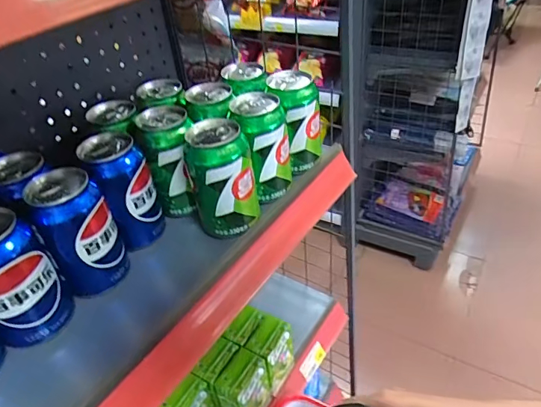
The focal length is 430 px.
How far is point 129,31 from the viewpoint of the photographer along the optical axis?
585 mm

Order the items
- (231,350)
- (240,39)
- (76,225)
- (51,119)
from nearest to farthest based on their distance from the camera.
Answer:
(76,225) → (51,119) → (231,350) → (240,39)

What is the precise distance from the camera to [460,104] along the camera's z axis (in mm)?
1366

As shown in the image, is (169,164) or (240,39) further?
(240,39)

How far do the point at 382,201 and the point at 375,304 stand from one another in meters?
0.442

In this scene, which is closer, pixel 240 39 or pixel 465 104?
pixel 465 104

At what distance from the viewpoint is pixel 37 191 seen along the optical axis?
0.367 metres

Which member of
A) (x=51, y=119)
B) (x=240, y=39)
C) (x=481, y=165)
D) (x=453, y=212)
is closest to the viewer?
(x=51, y=119)

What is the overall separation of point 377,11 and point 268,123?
1.166 metres

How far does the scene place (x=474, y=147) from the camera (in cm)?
224.6

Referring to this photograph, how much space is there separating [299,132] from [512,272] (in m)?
1.872

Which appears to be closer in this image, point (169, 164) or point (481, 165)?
point (169, 164)

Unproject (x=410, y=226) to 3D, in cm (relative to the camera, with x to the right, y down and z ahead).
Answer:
(55.9, 9.1, 173.1)

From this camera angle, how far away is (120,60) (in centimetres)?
58.7

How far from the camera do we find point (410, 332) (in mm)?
1825

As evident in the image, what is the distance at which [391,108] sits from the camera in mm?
1586

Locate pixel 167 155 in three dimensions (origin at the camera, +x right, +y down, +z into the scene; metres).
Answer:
(-0.107, -0.049, 0.448)

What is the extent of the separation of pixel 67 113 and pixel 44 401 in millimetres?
331

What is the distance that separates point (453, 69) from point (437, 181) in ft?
2.624

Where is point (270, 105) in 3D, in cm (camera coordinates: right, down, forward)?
(0.0, -10.1, 44.9)

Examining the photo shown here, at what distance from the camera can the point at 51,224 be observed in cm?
36.3

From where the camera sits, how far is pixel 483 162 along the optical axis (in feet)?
7.390

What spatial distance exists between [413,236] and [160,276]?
1425 millimetres
